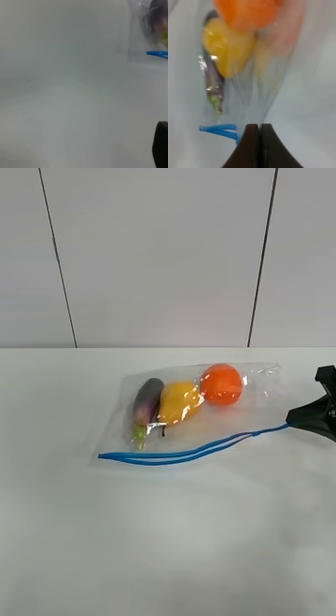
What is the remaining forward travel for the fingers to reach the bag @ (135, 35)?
approx. 40.6 cm
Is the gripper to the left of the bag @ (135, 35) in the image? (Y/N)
Y
